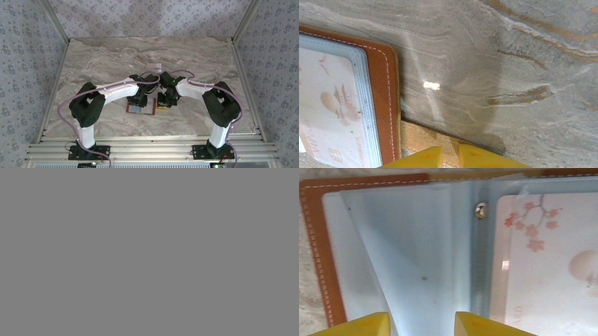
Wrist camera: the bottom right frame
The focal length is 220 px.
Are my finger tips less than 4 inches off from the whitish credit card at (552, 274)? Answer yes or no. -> Yes.
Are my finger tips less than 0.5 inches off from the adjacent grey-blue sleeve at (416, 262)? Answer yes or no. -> No.
